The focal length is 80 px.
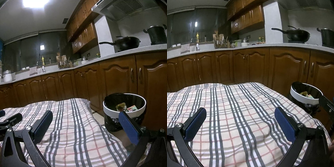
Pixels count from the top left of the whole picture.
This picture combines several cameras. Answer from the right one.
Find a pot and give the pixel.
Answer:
[328, 36]

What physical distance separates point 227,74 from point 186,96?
4.312 ft

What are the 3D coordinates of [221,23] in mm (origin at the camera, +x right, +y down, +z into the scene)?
(-729, -1653, 1765)

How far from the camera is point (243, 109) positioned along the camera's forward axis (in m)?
0.284

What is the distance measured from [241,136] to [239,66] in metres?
1.331

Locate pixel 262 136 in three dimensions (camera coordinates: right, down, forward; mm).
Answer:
(32, 126, 171)

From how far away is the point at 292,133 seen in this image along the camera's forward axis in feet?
0.203

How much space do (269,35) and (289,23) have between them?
1.454 ft

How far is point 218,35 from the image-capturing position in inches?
63.60

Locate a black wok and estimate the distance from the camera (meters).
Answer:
(297, 34), 0.708 meters

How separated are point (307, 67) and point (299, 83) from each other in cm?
24.6

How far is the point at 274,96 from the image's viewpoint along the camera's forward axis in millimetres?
361

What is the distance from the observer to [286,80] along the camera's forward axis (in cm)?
77.6

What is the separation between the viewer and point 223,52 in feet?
4.690

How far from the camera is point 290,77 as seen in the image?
72.8 centimetres

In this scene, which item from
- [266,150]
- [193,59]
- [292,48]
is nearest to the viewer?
[266,150]

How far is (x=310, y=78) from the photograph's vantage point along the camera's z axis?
1.852 feet

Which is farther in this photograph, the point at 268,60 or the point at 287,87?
the point at 268,60

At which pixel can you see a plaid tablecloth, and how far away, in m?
[238, 103], 0.320 m

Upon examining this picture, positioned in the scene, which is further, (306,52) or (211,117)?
(306,52)
